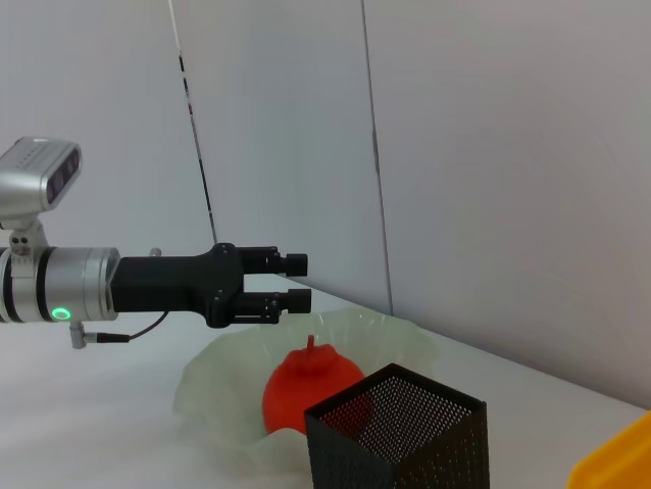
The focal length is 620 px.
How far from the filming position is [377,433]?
38.2 centimetres

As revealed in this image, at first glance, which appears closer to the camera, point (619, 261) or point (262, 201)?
point (619, 261)

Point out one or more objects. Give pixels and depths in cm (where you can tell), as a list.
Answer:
- orange (305,386): 47.9 cm
- clear green fruit plate (213,392)
- black mesh pen holder (396,440)

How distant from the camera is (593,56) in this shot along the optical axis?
0.464 metres

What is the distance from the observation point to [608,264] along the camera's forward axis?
503 mm

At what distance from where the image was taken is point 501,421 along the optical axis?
50.0 cm

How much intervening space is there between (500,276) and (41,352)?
53.1cm

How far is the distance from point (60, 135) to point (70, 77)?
8.1cm

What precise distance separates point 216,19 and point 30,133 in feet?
0.966

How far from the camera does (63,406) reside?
0.608 metres

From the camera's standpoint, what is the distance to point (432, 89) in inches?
23.37

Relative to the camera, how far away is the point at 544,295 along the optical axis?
22.07 inches

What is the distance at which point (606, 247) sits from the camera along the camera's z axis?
500 millimetres

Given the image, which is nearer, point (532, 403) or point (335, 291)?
point (532, 403)

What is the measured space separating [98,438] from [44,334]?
11.49 inches

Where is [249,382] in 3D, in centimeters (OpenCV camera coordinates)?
(-6.9, 12.6, 56.5)

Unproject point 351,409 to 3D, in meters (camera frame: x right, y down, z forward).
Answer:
(0.015, 0.098, 0.366)

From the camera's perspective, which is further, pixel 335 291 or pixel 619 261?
pixel 335 291
